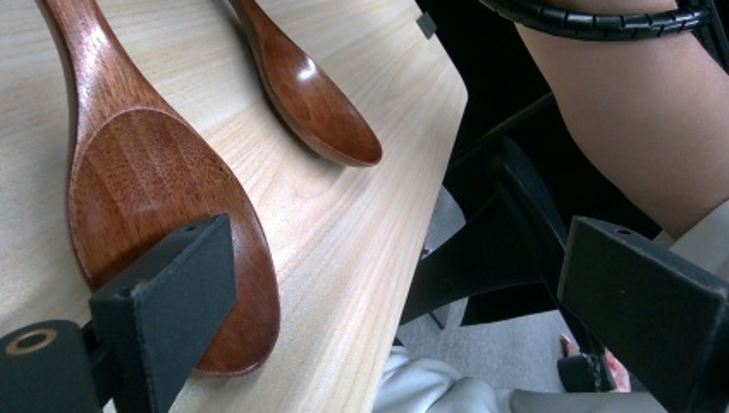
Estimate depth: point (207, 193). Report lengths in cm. 8.7 centimetres
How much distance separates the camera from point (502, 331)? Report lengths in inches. 70.2 inches
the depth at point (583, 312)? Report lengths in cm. 8.8 centimetres
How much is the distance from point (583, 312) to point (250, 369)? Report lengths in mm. 82 millimetres
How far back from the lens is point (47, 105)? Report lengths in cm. 8.7 centimetres
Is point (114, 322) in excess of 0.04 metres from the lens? yes
